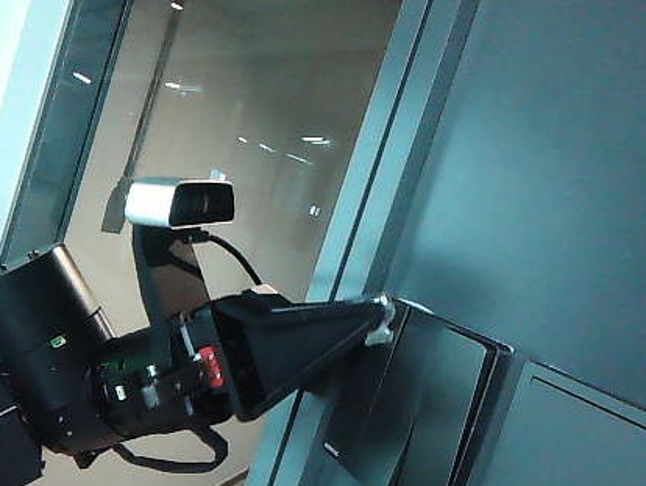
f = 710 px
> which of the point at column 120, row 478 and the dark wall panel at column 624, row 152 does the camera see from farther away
point at column 120, row 478
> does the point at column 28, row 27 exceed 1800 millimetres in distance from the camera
no
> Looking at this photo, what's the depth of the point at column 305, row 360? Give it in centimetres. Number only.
34.2
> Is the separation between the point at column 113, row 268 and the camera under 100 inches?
yes
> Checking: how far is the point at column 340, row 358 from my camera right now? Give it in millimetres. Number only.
356
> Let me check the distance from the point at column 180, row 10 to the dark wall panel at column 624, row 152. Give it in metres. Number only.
1.475
